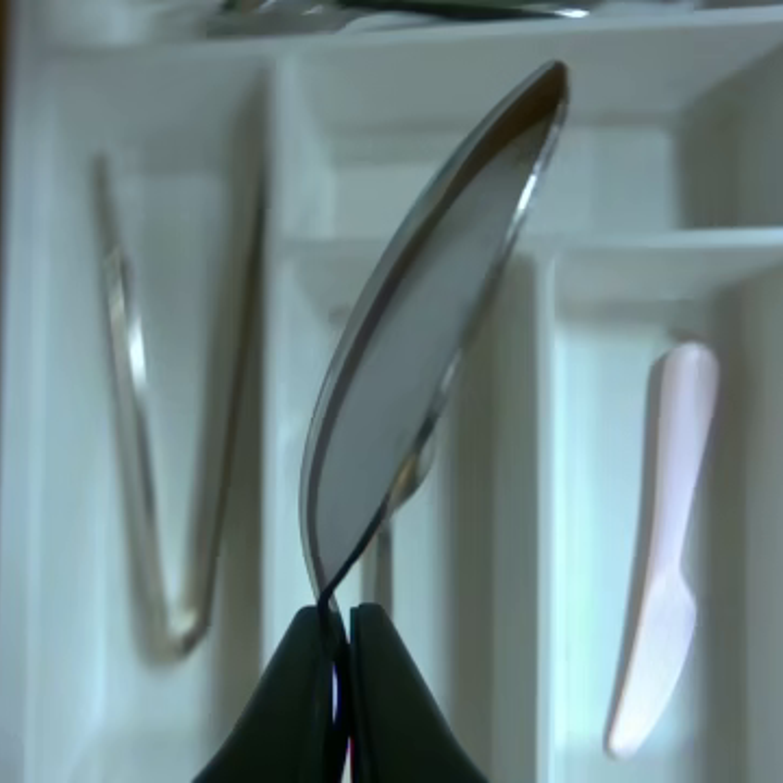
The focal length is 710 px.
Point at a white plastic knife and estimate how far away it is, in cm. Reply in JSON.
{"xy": [666, 618], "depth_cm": 29.3}
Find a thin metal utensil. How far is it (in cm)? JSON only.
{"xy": [179, 620], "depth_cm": 32.0}
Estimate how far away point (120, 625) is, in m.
0.323
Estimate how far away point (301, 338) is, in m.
0.302
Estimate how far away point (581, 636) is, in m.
0.300
